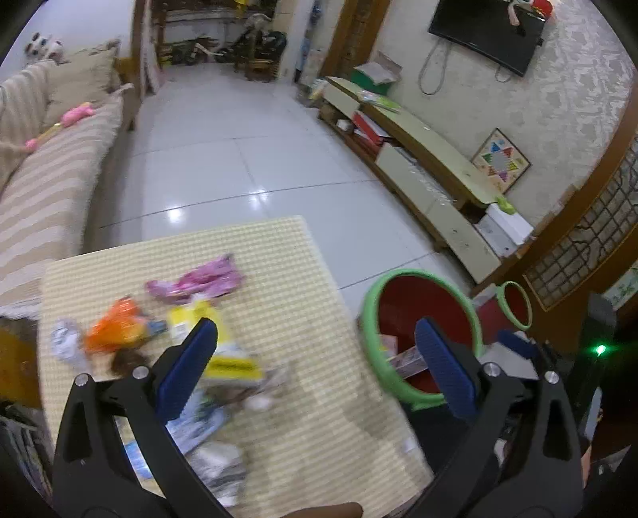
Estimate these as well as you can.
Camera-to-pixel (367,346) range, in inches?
12.5
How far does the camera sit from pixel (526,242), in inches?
34.9
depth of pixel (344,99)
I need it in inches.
60.2
